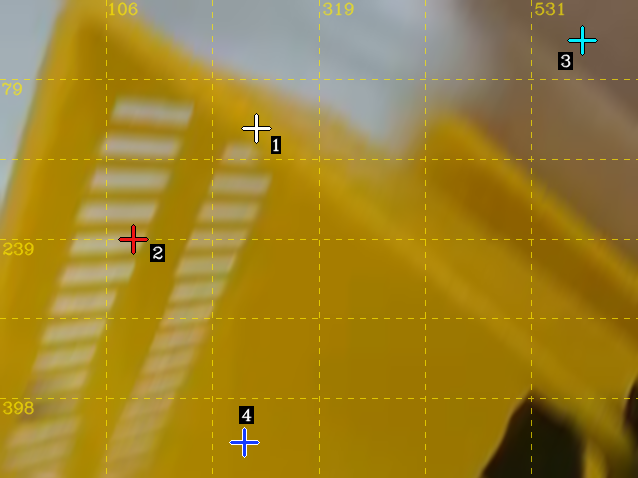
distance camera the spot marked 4 Somewhere near 19.3 centimetres.
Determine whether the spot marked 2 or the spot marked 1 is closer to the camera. The spot marked 1, by the look of it.
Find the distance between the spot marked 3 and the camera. 24.6 centimetres.
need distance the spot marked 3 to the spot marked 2 Roughly 15.4 centimetres.
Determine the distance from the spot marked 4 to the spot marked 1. I get 9.5 centimetres.
